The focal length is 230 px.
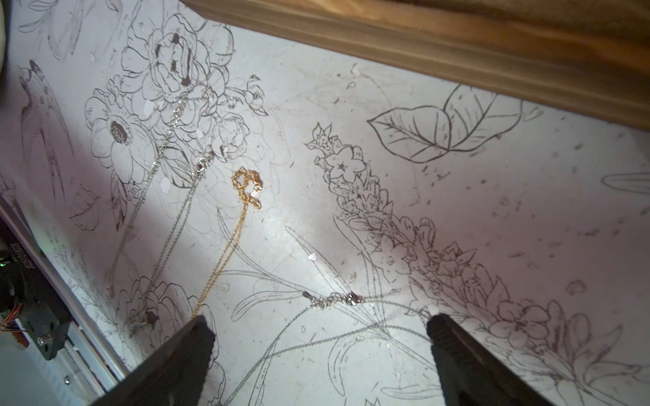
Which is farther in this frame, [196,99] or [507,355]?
[196,99]

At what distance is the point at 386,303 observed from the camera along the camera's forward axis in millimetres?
127

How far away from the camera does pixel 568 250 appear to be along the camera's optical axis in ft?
0.320

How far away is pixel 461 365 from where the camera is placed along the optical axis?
0.076 m

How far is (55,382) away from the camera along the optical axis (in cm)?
27.9

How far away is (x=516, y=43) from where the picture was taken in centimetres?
6.8

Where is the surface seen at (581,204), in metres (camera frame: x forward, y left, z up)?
(0.094, -0.109, -0.002)

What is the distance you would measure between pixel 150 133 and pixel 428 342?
233mm

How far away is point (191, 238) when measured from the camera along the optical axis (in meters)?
0.175

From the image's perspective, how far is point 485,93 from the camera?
0.336ft

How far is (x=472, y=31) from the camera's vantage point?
0.072 metres

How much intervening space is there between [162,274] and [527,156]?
253mm

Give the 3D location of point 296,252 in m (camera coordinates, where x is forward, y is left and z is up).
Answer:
(0.144, 0.015, -0.032)

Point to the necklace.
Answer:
(334, 298)

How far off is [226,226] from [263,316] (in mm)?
65

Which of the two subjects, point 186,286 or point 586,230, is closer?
point 586,230

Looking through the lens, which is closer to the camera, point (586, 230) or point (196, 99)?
point (586, 230)

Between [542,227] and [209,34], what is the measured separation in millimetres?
211
